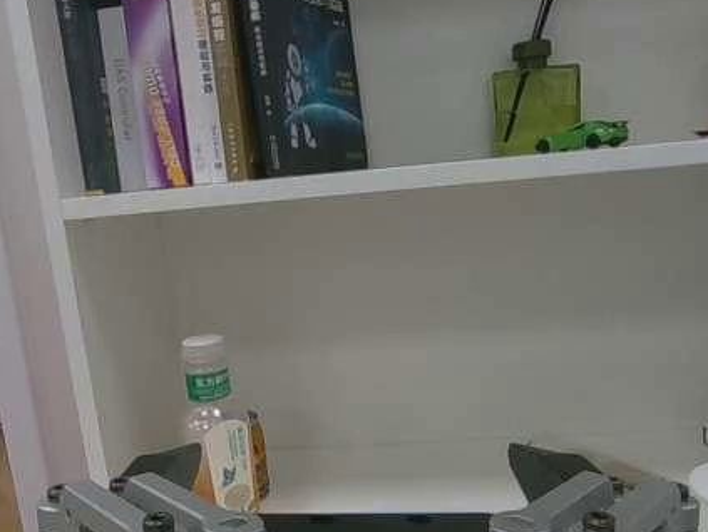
> Could you estimate how far the green diffuser bottle @ [536, 102] is from the camera? Measure in centimetres. Just the number.
72
> Which one's further back, pixel [598, 114] or pixel [198, 22]?
pixel [598, 114]
> Between pixel [248, 501] and pixel [394, 84], how much farther out is the latter? Measure in centimetres. Just the number.
14
